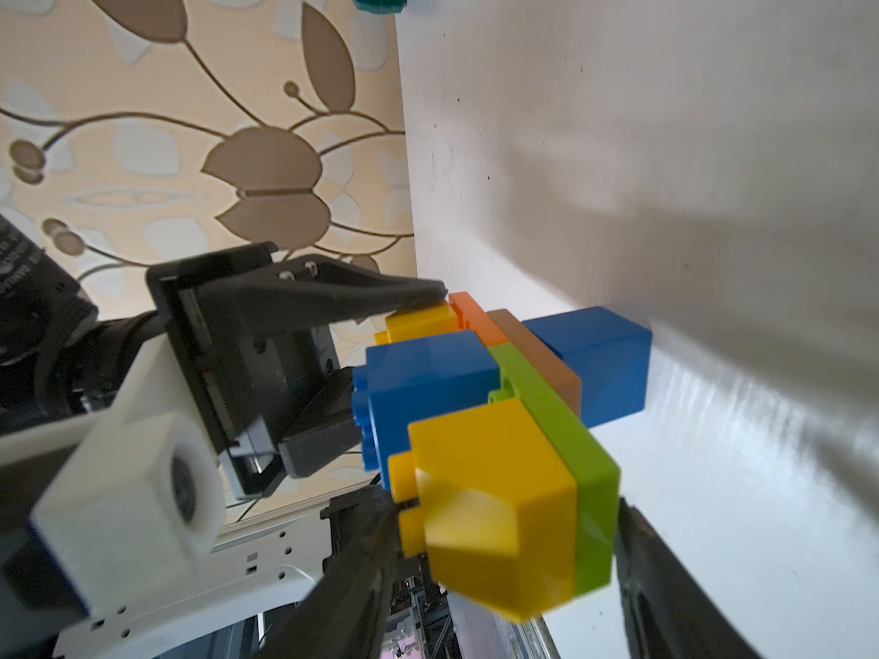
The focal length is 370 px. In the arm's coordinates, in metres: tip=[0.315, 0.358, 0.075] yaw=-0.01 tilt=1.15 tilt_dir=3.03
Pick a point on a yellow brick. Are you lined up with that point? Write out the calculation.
Yellow brick: pixel (495, 481)
Where the gripper would land, going straight down: (687, 459)
Offset right in the image ~ 0.009 m (measured parallel to the ground, though from here the point appears left of the landing spot)
Offset up in the image ~ 0.026 m (measured parallel to the ground, though from here the point appears below the landing spot)
Image right, in the arm's axes = (cos(yaw), sin(yaw)) = (cos(-0.01), sin(-0.01)) = (1.000, -0.010)
Image up, in the arm's axes = (-sin(yaw), cos(yaw)) = (0.010, 1.000)
Move = offset right * image right + offset up * image up = 0.009 * (1.000, -0.010) + 0.026 * (0.010, 1.000) = (0.009, 0.026) m
Target = tip + move = (0.315, 0.358) + (0.009, 0.026) = (0.324, 0.384) m
Distance to move = sqrt(0.009**2 + 0.026**2) = 0.028 m
Lined up (within 0.02 m)? 0.028 >= 0.02, so no
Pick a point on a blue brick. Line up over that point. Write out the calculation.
Blue brick: pixel (601, 344)
Where the gripper would land, going straight down: (687, 459)
Offset right in the image ~ -0.027 m
Offset up in the image ~ 0.031 m
Image right, in the arm's axes = (cos(yaw), sin(yaw)) = (cos(-0.01), sin(-0.01)) = (1.000, -0.010)
Image up, in the arm's axes = (-sin(yaw), cos(yaw)) = (0.010, 1.000)
Move = offset right * image right + offset up * image up = -0.027 * (1.000, -0.010) + 0.031 * (0.010, 1.000) = (-0.027, 0.031) m
Target = tip + move = (0.315, 0.358) + (-0.027, 0.031) = (0.288, 0.389) m
Distance to move = sqrt((-0.027)**2 + 0.031**2) = 0.041 m
Lined up to begin with (within 0.02 m)? 0.041 >= 0.02, so no
